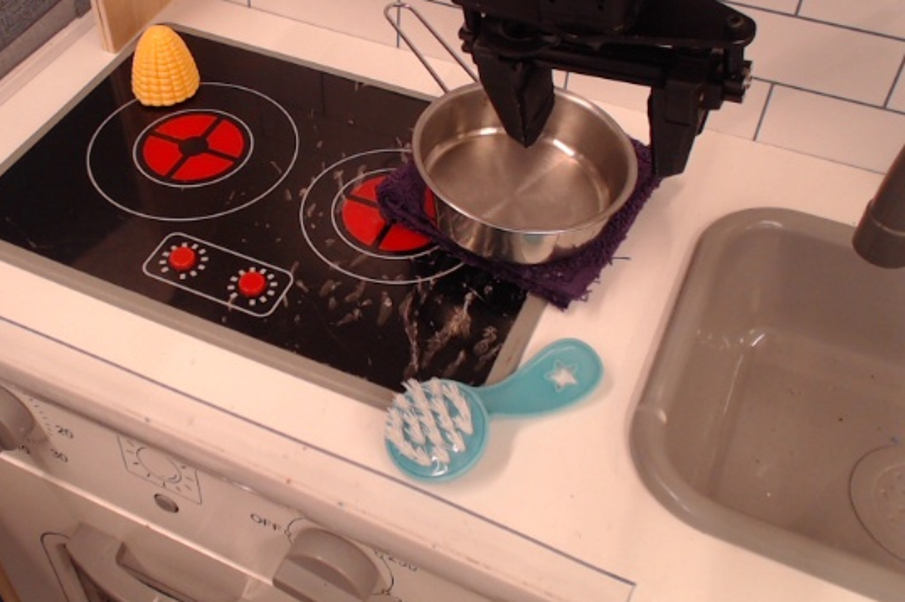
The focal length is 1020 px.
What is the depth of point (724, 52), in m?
0.321
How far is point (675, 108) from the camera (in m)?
0.334
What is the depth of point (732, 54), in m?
0.320
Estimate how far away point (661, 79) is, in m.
0.334
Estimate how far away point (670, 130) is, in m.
0.343
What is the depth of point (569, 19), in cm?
33.0
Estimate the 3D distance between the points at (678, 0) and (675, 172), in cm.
6.3
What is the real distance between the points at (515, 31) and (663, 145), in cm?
6.5
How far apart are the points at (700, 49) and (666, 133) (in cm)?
3.1
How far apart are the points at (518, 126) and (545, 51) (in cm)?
3.7
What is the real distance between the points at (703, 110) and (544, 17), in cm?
6.1
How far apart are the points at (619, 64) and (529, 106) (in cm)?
4.6
